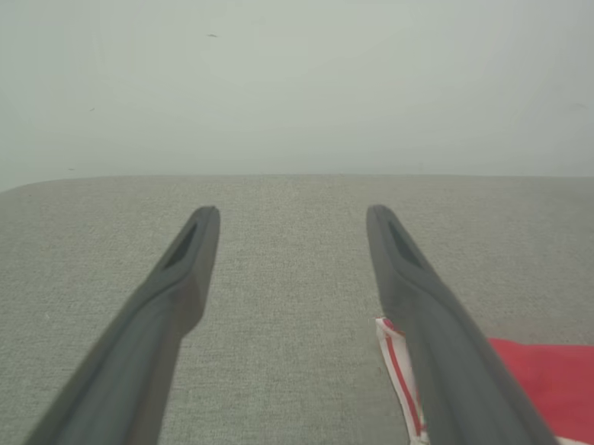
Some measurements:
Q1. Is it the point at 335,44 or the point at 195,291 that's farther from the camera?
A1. the point at 335,44

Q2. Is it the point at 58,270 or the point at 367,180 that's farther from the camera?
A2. the point at 367,180

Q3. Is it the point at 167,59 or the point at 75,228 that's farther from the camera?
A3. the point at 167,59

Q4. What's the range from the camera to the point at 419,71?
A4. 0.603 meters

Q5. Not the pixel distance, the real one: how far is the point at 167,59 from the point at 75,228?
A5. 0.329 meters

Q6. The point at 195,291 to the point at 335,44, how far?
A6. 0.584 meters

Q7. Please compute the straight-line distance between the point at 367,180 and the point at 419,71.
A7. 0.251 meters

